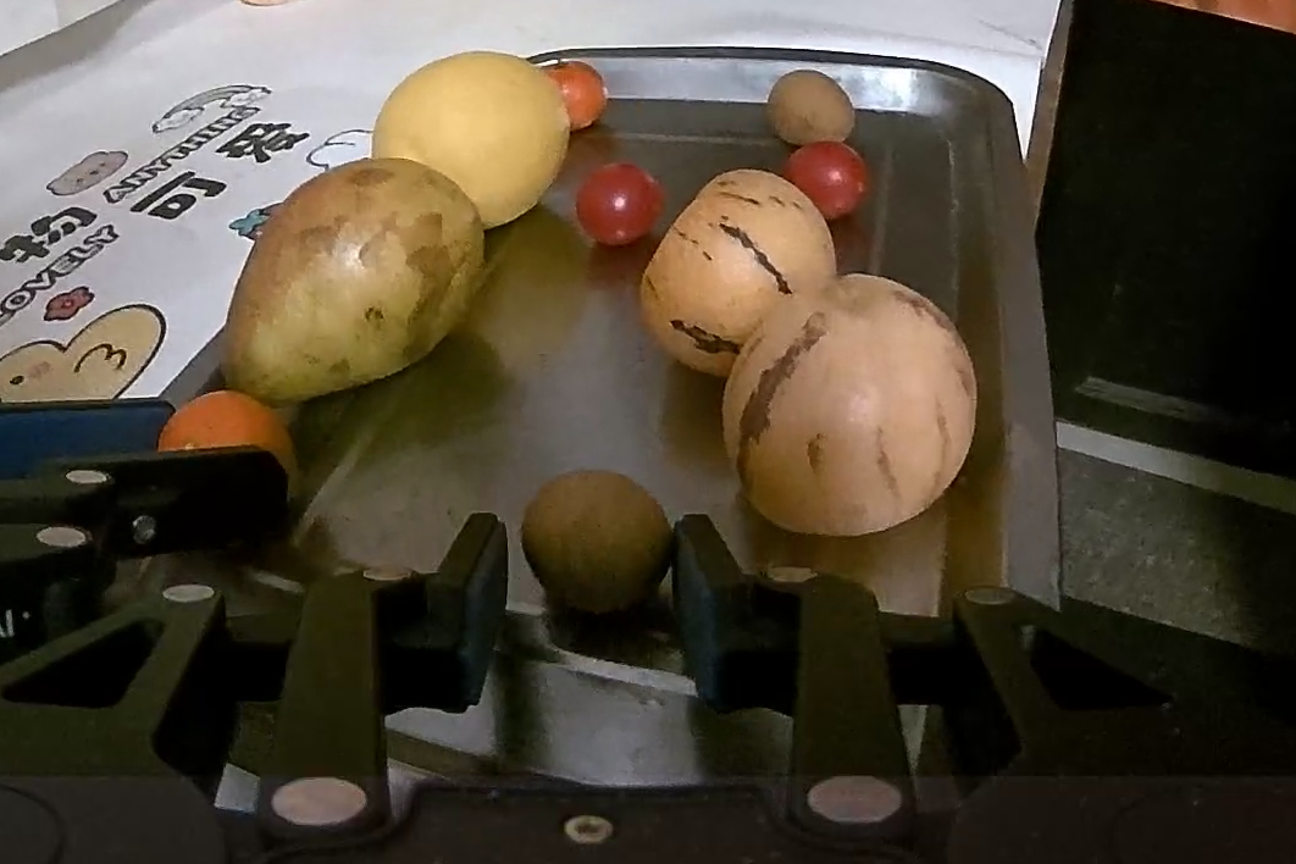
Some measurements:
From where the picture was taken, the small brown ball-shaped fruit at [594, 537] is about 0.142 m away.
From where the picture was taken, the small orange at [215, 416] is about 0.180 m away.
From where the picture was taken, the metal tray is about 0.223 m away.
From where the picture was taken, the round brown fruit at [853, 394] is about 0.156 m away.
